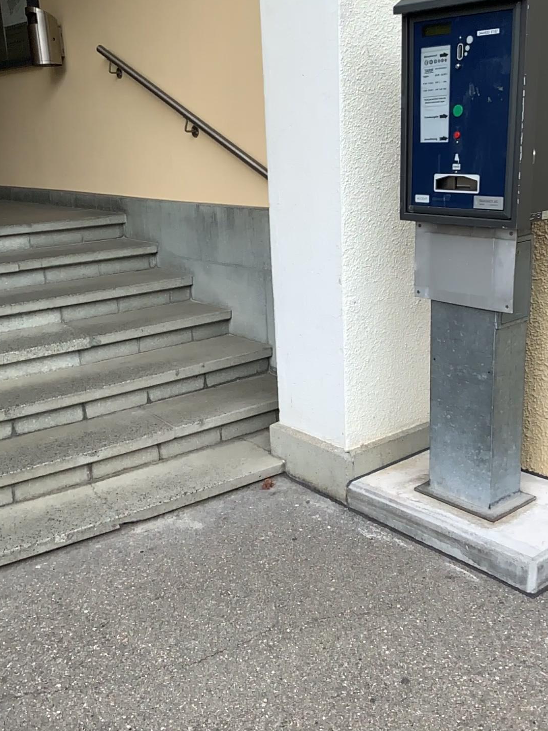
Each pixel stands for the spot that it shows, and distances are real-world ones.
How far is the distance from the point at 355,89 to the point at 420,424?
130 centimetres

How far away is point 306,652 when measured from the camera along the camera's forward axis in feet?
7.54

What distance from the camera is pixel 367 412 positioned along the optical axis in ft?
10.1

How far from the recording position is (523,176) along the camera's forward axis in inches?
96.0

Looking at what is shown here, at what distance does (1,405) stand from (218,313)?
1.25 metres

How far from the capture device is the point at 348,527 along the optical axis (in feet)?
9.70

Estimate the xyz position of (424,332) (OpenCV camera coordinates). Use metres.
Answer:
(0.58, -0.13, 3.12)

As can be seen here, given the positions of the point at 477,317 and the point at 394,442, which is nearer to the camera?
the point at 477,317

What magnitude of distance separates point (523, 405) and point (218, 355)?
156cm

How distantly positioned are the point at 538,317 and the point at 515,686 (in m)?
1.31

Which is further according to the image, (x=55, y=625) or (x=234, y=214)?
(x=234, y=214)

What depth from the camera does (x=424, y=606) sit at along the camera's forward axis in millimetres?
2474

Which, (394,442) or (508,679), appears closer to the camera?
(508,679)

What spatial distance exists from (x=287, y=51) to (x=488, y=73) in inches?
32.4

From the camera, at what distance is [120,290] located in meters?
4.24

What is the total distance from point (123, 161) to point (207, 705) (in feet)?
11.1

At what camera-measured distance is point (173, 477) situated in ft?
10.6

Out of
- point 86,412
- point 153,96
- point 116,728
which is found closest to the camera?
point 116,728

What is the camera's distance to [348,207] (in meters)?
2.86

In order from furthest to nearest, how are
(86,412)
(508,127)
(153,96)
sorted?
(153,96), (86,412), (508,127)

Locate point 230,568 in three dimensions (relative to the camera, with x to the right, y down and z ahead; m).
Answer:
(-0.15, 0.68, 2.73)

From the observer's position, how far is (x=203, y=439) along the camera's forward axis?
11.4 feet

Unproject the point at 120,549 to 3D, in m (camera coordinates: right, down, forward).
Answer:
(-0.54, 0.64, 2.85)
